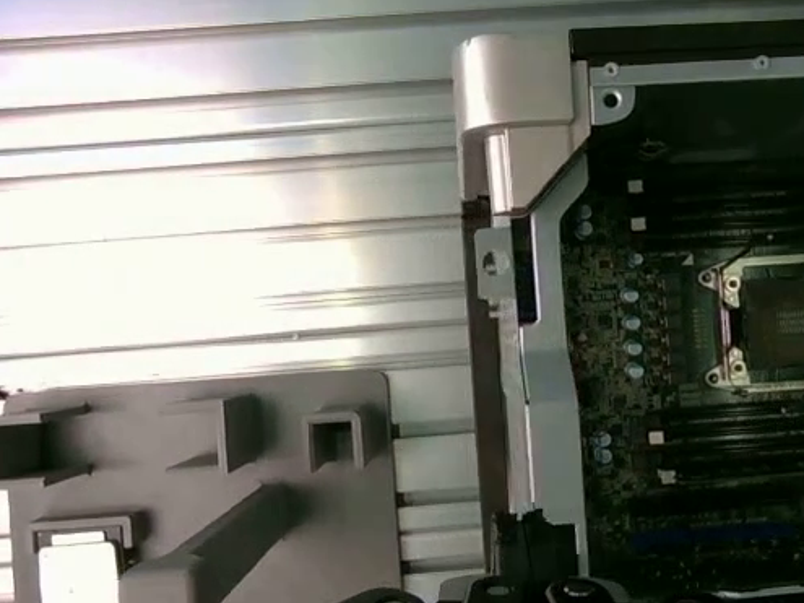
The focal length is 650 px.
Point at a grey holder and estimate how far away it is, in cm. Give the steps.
Location: (15, 454)
Opposite edges: (31, 411), (35, 486)
Apparent span = √((35 - 31)² + (486 - 411)²) = 75 px
Physical span ≈ 3.8 cm
Distance from the camera = focal length · physical span / apparent span = 650 · 3.8 / 75 = 32.9 cm
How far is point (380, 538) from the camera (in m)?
0.368
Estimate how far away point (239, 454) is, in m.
0.342
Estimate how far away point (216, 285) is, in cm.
37.0
